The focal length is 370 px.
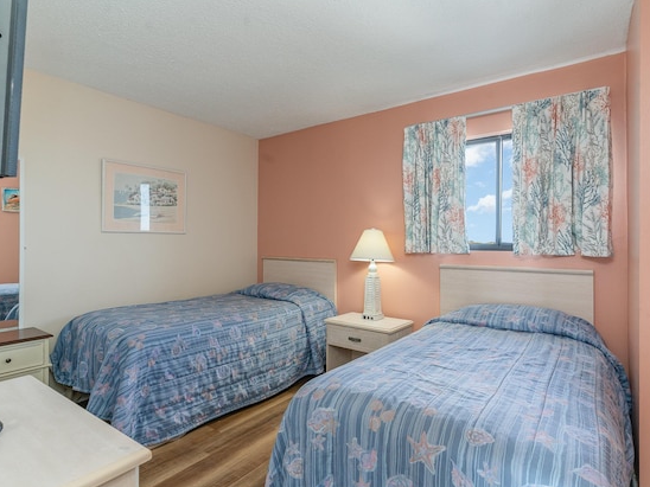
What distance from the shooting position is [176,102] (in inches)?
128

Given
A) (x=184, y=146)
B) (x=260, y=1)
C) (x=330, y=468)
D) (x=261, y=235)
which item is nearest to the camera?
(x=330, y=468)

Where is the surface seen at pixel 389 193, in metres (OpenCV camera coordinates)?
(0.58, -0.44, 3.32)

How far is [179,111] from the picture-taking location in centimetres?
348

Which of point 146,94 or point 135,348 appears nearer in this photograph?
point 135,348

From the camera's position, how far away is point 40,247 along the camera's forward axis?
2.72m

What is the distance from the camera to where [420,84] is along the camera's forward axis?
2872mm

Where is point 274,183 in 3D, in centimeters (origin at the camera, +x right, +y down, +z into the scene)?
(-57, -69, 424)

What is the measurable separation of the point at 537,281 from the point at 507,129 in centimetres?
114

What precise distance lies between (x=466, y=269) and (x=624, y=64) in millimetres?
1619

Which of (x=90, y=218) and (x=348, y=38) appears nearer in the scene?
(x=348, y=38)

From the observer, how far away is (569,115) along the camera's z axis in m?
2.44

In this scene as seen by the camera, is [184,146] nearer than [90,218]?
No

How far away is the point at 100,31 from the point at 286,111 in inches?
63.7

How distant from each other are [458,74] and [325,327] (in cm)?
234

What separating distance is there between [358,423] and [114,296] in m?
2.60

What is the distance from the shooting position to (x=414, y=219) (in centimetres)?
311

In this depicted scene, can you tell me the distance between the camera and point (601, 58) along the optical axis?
238 centimetres

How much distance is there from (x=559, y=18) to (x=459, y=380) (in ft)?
6.51

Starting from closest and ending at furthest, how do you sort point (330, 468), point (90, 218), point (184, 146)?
point (330, 468), point (90, 218), point (184, 146)

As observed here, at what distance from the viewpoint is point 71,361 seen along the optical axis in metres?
2.60

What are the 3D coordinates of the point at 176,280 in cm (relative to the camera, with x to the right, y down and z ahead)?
(-142, 35, 358)

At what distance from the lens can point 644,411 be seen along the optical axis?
1.61 m
